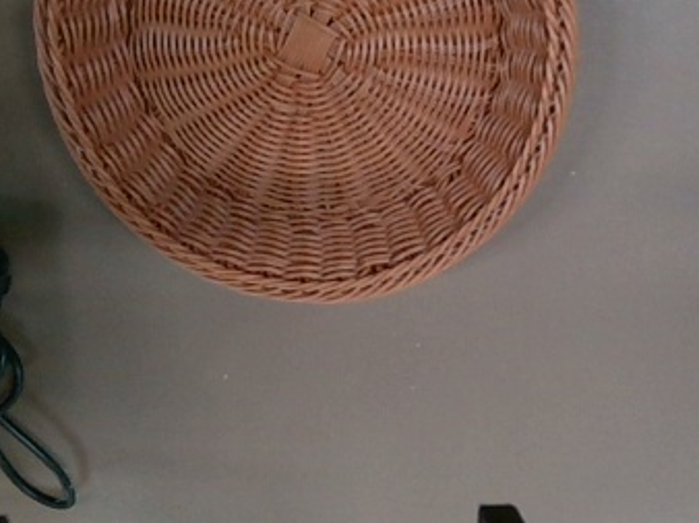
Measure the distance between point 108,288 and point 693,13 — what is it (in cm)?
41.4

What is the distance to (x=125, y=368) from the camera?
23.18 inches

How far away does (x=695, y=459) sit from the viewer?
572 millimetres

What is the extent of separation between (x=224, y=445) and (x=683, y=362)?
33.4 cm

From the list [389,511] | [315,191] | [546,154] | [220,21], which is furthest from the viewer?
[389,511]

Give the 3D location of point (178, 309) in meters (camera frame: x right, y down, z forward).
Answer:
(-0.119, 0.033, 0.563)

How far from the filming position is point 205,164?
507mm

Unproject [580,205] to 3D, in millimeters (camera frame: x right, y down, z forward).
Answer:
(146, -35, 503)

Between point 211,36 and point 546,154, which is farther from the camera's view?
point 211,36

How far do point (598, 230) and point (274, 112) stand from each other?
0.715 ft

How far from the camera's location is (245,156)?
50.5 centimetres

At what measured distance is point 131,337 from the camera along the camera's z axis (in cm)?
57.7

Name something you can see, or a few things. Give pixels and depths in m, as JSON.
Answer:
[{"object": "empty basket", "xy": [307, 19], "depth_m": 0.465}]

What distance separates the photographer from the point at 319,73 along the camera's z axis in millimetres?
478

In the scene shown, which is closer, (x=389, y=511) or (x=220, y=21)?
(x=220, y=21)

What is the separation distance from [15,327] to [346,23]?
1.070 feet

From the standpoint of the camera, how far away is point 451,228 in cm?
47.2

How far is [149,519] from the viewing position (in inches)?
25.42
